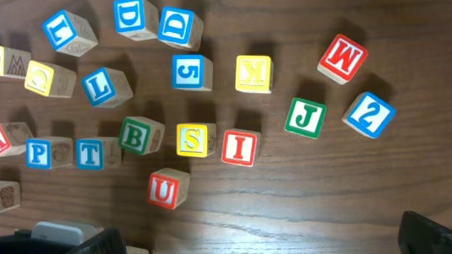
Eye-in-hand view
Viewed in portrait after a clockwise quarter-turn, does the red-framed cube seen at (345, 54) lie toward the top or bottom? Format: JSON Answer: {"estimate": "bottom"}
Starting your eye at the yellow block seen at (38, 81) in the image and moving it to the yellow-edged block seen at (253, 66), does your gaze move left or right? Format: JSON Answer: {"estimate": "right"}
Suppose the picture is spun 180°: on which side of the red-framed cube seen at (345, 54) does the yellow-edged block seen at (253, 66) land, right or left? Format: JSON Answer: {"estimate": "right"}
